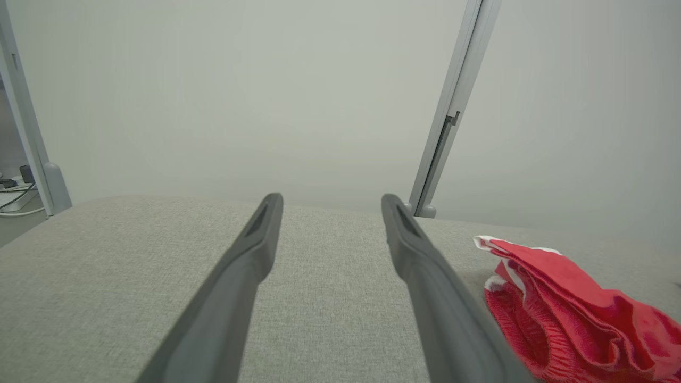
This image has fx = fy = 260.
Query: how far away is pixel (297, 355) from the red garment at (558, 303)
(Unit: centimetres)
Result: Measured in 3D, the distance from the red garment at (558, 303) to pixel (297, 355) is 20.8 cm.
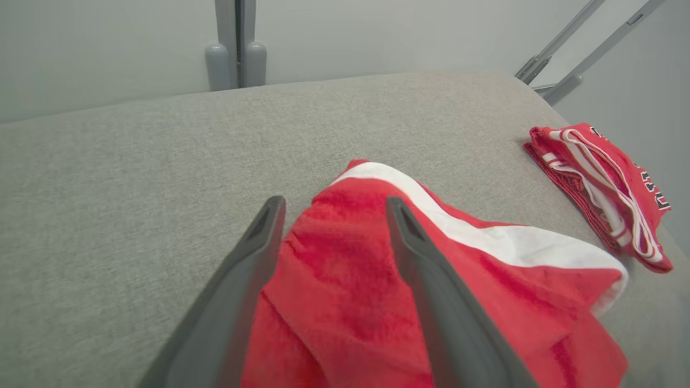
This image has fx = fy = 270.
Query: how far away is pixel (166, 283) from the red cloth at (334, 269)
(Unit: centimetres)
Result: Measured in 3D, the distance from the red cloth at (334, 269) to pixel (166, 283) is 10.0 cm.
